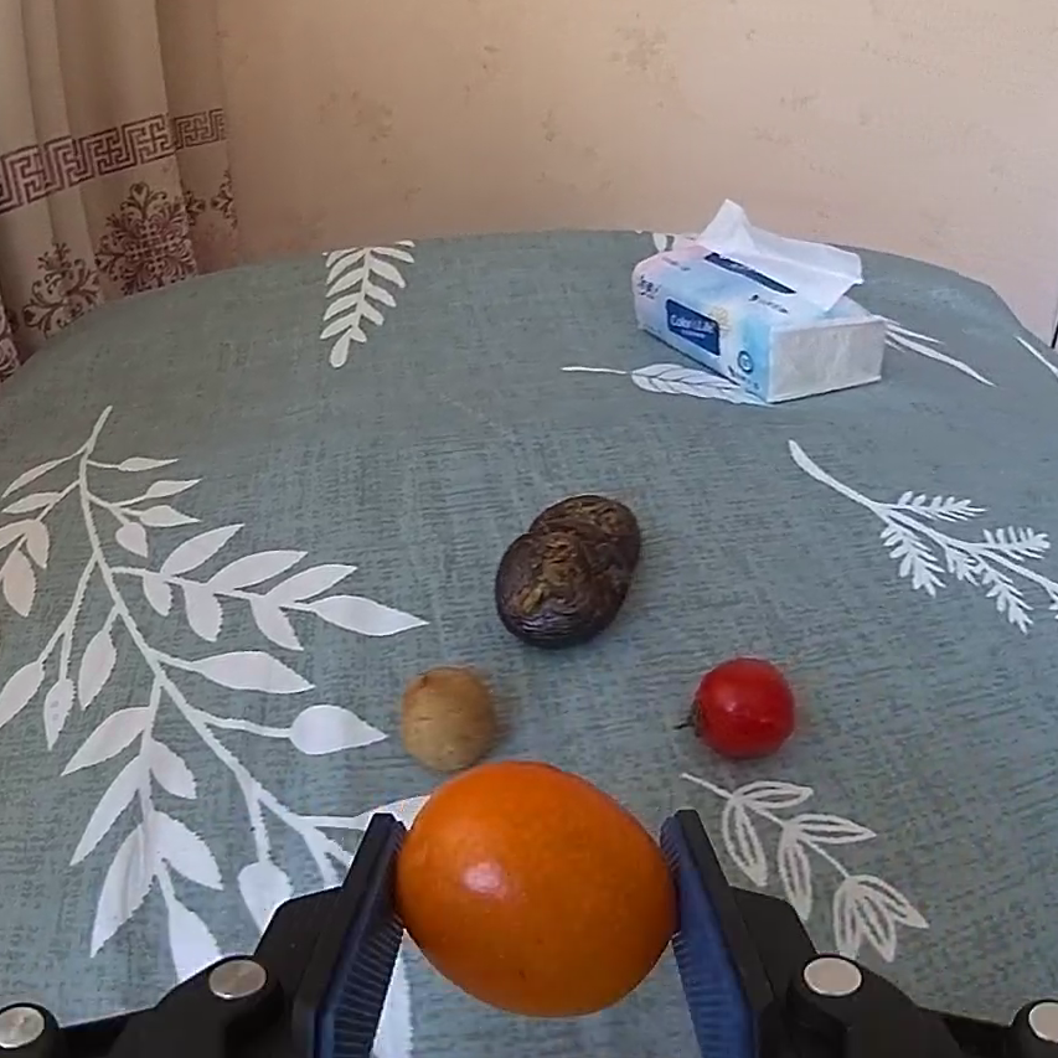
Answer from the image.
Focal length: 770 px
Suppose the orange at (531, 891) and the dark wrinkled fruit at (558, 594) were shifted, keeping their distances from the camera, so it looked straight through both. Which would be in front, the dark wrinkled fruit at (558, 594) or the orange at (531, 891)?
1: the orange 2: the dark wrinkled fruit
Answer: 1: the orange
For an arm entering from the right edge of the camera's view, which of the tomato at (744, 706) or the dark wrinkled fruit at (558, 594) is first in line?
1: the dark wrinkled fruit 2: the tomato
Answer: 2: the tomato
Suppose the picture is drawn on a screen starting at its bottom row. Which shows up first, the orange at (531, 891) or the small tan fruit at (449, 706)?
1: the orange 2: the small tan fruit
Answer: 1: the orange
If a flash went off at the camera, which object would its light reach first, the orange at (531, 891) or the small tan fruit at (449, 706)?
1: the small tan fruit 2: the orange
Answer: 2: the orange
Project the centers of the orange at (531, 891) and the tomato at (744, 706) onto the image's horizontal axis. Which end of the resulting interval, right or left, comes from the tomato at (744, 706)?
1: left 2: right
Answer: 2: right
